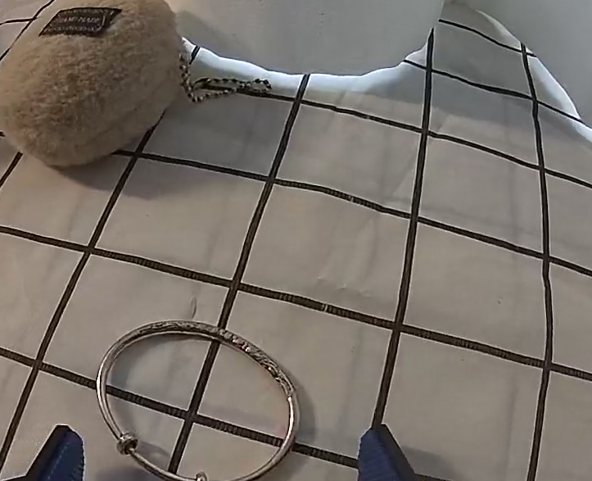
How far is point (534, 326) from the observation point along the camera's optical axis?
0.140 m

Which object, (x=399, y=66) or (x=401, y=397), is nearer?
(x=401, y=397)

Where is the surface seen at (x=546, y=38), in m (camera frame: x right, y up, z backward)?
(0.119, 0.097, -0.204)

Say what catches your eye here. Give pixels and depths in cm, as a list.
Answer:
- beige plush pouch (88, 81): 13.8 cm
- white black-grid cloth (506, 335): 13.9 cm

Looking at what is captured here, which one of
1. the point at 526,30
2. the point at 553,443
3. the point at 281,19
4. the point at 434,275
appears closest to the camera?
the point at 553,443

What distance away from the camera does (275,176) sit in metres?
0.164

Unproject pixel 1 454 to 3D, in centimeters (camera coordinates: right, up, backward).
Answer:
(-8.0, -5.7, -11.2)

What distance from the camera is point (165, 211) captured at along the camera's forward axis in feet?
0.508

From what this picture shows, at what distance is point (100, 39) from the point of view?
0.141 m

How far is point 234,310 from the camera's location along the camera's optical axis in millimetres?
138

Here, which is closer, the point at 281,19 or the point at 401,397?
the point at 401,397

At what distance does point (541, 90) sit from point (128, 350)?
0.645 feet

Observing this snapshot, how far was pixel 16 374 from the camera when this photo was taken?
0.408ft

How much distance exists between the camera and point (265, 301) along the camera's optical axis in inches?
5.53

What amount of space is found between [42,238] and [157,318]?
0.165 feet

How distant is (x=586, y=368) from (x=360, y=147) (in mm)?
103

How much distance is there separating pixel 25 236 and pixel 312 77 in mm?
121

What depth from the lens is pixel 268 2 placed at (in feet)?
0.563
